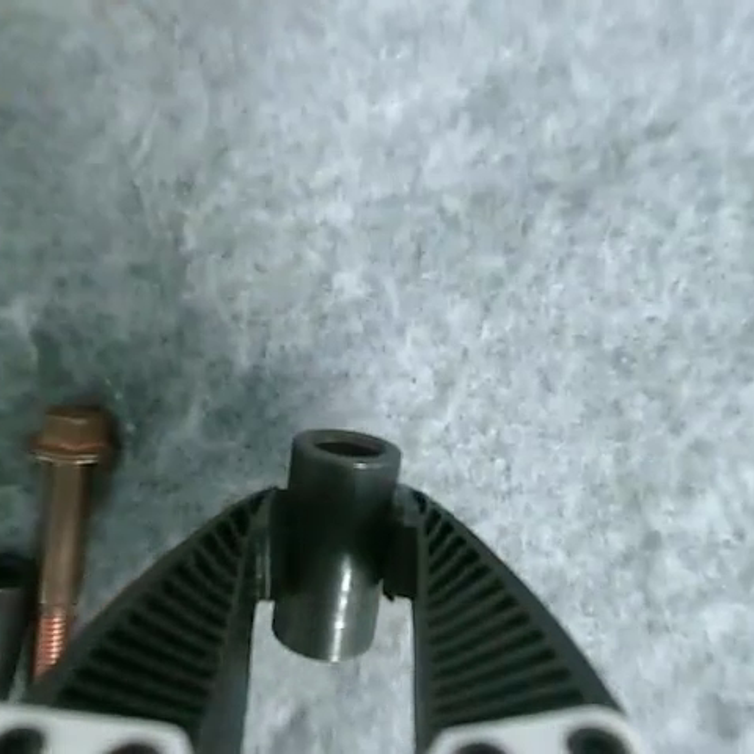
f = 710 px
### narrower than 0.88 cm, the dark sleeve at 333,542? Yes or no?
no

### Which sits further from the lens, the bolt at 63,527 or the dark sleeve at 333,542?
the bolt

### Actual length of the dark sleeve at 333,542, please. No need to be exact.
approximately 4 cm

